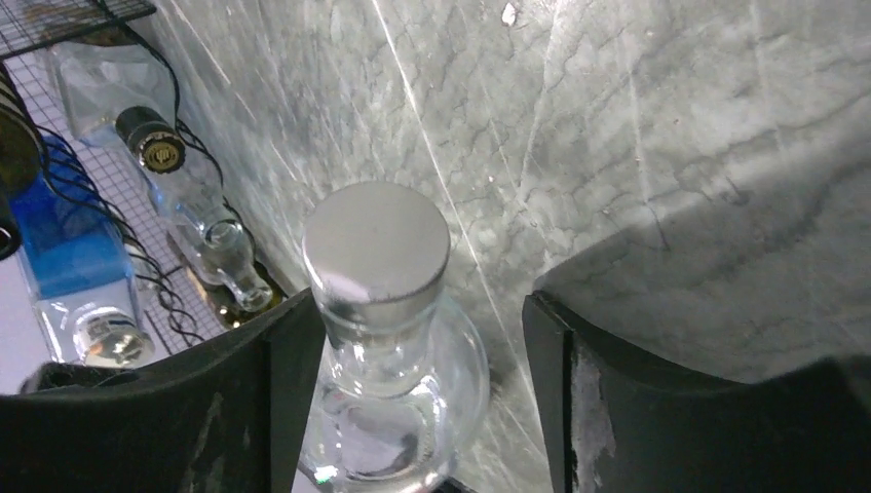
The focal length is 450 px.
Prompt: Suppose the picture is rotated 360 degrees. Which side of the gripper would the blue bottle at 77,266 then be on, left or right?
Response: Left

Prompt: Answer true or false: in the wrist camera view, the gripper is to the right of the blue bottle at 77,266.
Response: True

